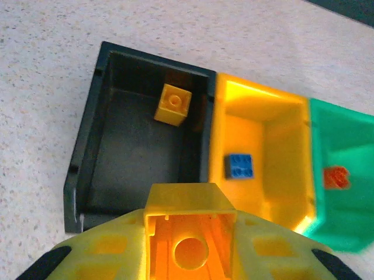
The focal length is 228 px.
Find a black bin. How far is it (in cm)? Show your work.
Position in the image: (82, 169)
Edge pixels: (78, 134), (208, 169)
Span in the image = √((208 - 78)² + (169 - 134)²) = 135 px
Actual span ≈ 11.8 cm
Depth = focal length × actual span / span in the image = 228 × 11.8 / 135 = 19.9 cm
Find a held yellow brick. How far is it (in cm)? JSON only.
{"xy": [190, 224], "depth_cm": 9.2}
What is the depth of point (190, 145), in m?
0.258
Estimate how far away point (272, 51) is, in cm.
38.3
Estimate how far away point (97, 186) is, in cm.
25.3
